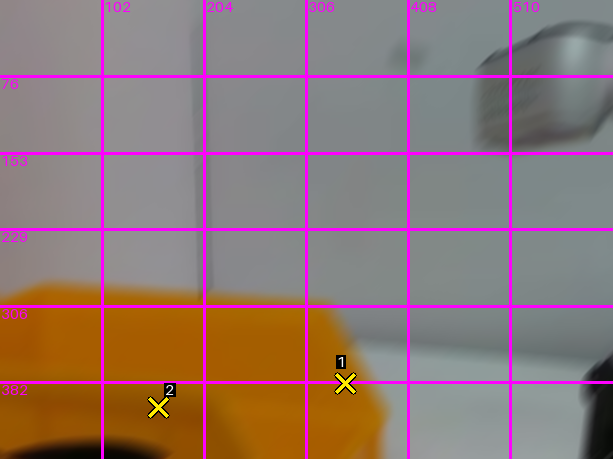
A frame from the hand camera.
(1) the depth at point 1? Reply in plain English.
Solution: About 49.3 cm from the camera.
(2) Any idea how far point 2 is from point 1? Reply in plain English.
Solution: It's about 13.9 cm.
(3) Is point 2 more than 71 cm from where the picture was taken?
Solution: no
